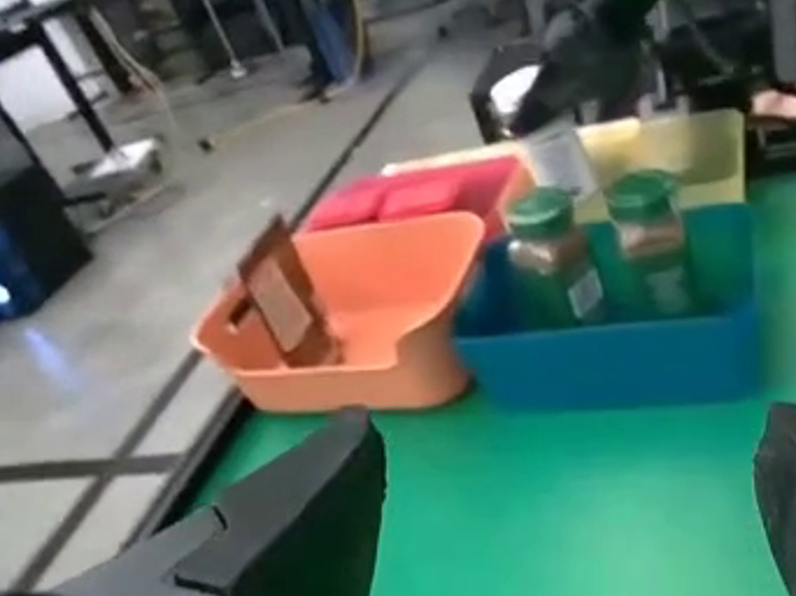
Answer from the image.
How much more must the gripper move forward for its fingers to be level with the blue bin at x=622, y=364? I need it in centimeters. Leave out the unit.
32.5

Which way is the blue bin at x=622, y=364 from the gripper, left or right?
right

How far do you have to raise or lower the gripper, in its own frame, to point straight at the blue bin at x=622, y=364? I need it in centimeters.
down 13.0

